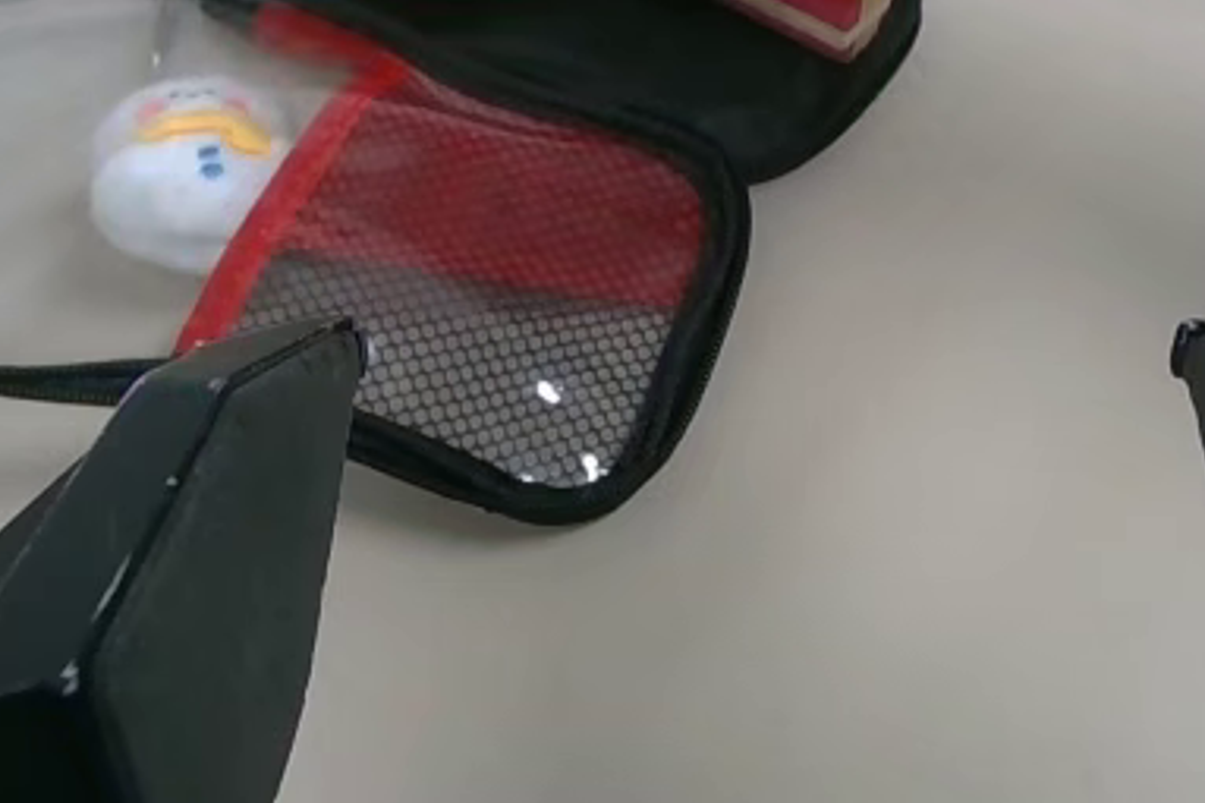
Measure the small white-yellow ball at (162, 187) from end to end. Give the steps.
True size ≈ 5.7 cm
Edges: (122, 250), (234, 76)
Apparent size = √((234 - 122)² + (250 - 76)²) = 207 px
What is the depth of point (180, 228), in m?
0.311
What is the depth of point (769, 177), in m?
0.326
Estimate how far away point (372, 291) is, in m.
0.286
